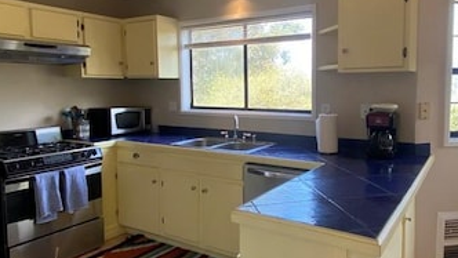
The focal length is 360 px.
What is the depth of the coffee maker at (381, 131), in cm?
249.6
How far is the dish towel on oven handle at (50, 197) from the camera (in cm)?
266.2
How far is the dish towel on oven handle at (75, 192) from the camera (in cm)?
285.5
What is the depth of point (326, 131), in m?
2.730
